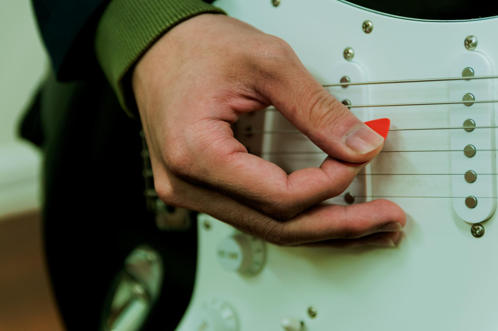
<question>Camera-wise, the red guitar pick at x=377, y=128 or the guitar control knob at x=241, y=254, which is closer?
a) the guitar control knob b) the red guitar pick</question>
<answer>b)</answer>
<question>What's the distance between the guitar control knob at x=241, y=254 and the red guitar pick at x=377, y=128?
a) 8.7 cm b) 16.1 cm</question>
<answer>a)</answer>
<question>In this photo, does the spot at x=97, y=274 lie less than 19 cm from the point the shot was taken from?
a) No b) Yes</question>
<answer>a)</answer>
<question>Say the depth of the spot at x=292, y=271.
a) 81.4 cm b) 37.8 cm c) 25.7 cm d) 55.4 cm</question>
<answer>c)</answer>
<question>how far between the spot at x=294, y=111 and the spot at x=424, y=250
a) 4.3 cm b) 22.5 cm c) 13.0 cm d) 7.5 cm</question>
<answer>d)</answer>
